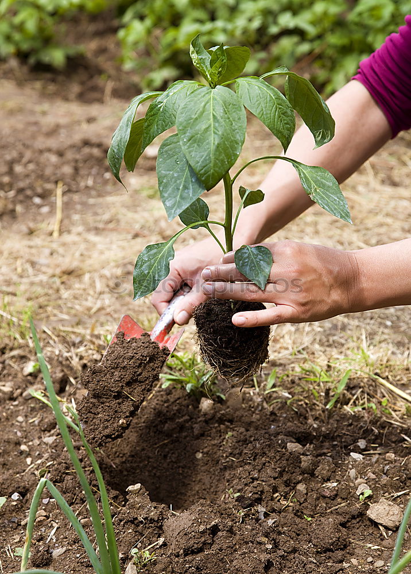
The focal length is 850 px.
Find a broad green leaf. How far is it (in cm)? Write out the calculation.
Location: (212, 131)
Opposite edges: (209, 189), (213, 89)
Size in pixels = √((213 - 209)² + (189 - 89)²) = 100 px
Physical size ≈ 10.6 cm
Depth = focal length × physical size / size in pixels = 850 × 10.6 / 100 = 90.1 cm
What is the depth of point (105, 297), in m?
1.568
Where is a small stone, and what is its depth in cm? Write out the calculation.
Location: (386, 514)
Opposite edges: (369, 507), (400, 520)
Size in pixels = √((400 - 369)² + (520 - 507)²) = 34 px
Physical size ≈ 4.3 cm
Depth = focal length × physical size / size in pixels = 850 × 4.3 / 34 = 107.5 cm
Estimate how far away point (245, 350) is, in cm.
108.3
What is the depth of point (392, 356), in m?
1.354
